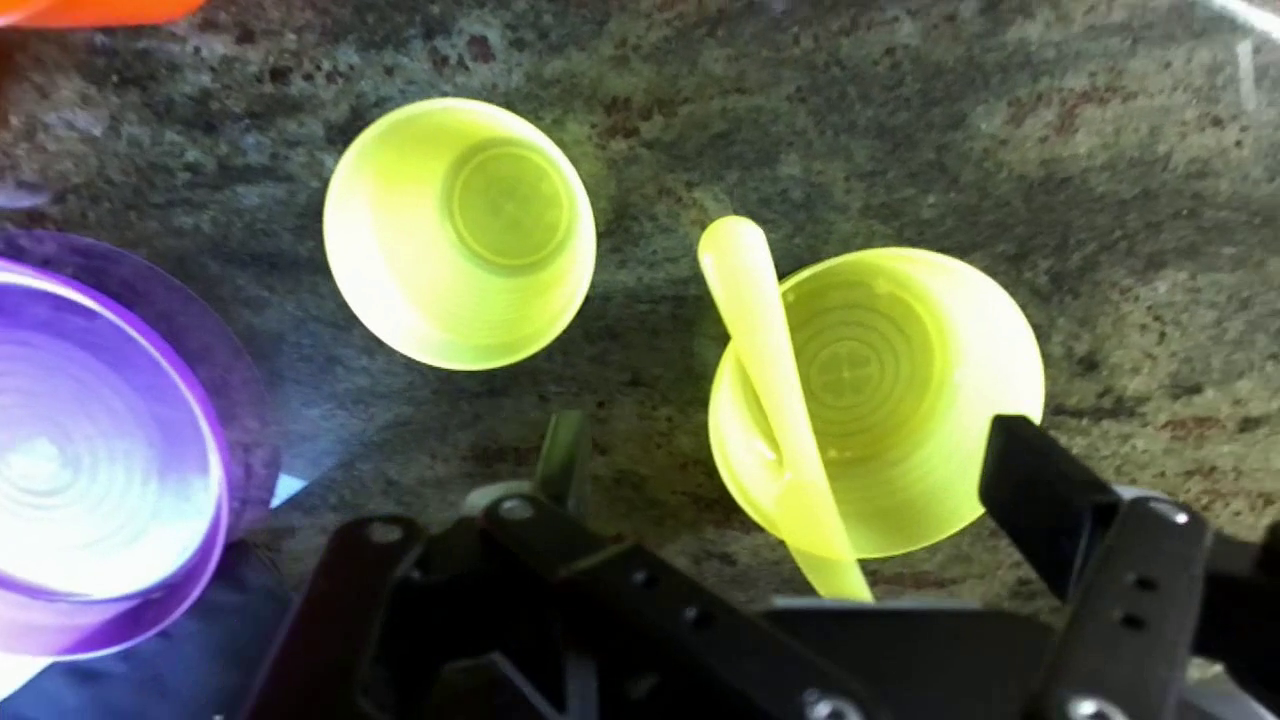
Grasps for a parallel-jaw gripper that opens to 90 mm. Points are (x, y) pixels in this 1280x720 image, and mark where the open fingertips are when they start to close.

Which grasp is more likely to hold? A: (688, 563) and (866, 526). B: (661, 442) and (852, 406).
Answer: B

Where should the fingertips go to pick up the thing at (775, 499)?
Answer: [[665, 388], [847, 407]]

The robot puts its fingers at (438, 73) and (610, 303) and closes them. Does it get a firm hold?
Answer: Yes

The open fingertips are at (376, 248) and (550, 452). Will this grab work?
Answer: No

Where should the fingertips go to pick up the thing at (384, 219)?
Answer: [[386, 104], [558, 343]]

